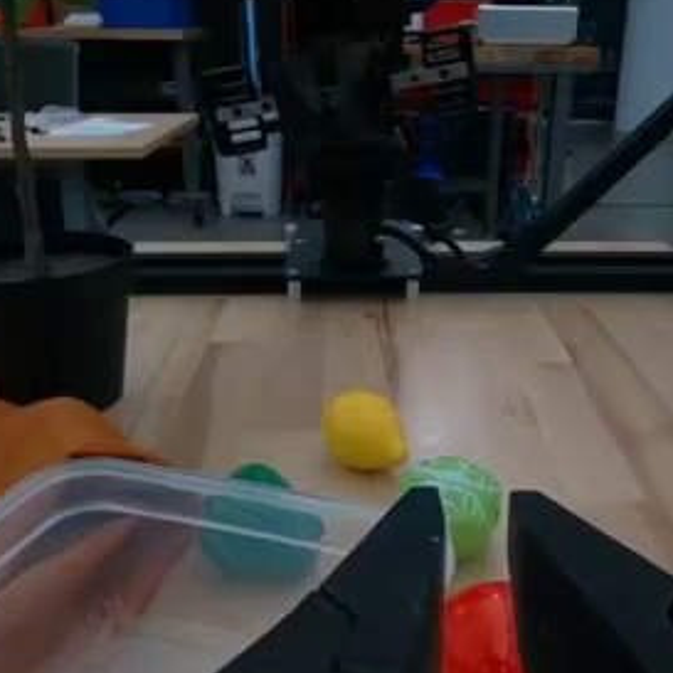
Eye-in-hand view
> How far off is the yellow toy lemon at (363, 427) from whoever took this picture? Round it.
Approximately 0.43m
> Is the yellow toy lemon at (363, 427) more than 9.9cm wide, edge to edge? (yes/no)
No
